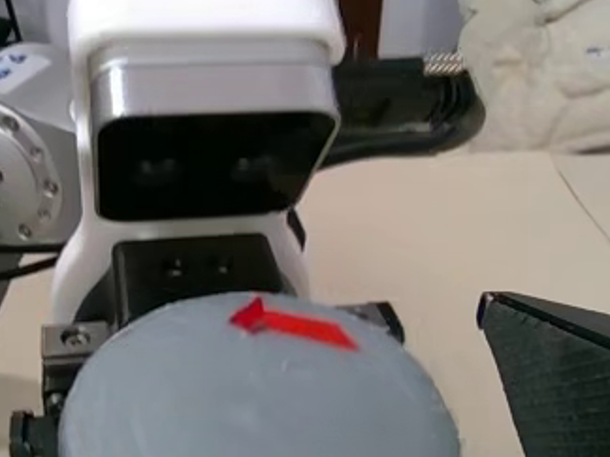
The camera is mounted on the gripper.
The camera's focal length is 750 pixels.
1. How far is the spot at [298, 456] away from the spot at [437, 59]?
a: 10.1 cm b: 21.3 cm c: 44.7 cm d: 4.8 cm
a: 10.1 cm
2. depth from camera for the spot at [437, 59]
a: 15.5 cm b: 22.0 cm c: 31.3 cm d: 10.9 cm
a: 15.5 cm
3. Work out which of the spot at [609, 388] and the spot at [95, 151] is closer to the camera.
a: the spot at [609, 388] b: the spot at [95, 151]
a: the spot at [609, 388]
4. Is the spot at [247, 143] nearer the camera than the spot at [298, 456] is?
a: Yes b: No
b: No
